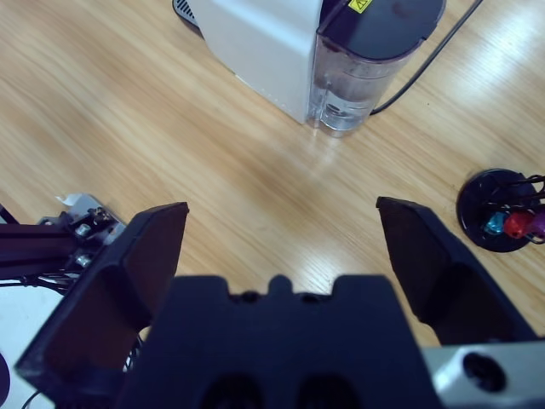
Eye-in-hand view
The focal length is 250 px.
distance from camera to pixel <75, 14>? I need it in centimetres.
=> Approximately 39.4cm
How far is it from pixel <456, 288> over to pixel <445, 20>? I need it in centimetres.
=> Approximately 45.7cm
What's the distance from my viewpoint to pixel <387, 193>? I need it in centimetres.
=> Approximately 34.9cm
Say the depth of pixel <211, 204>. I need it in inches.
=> Approximately 14.3in
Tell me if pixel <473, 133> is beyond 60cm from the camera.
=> No
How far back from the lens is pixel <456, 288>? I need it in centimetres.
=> Approximately 7.5cm
